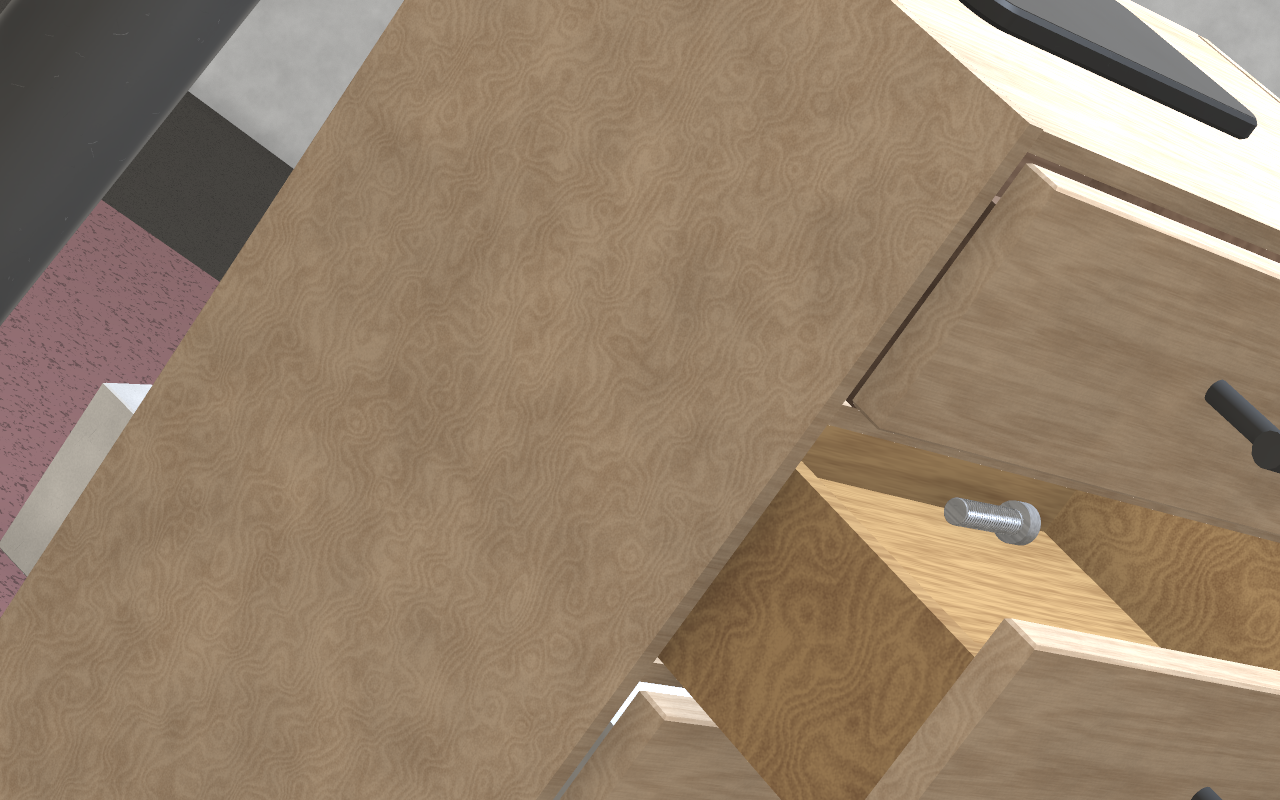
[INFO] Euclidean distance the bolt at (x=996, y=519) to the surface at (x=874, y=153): 321 mm
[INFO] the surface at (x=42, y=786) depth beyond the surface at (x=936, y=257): 174 mm
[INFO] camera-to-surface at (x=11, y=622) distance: 1022 mm
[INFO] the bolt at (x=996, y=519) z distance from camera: 1139 mm
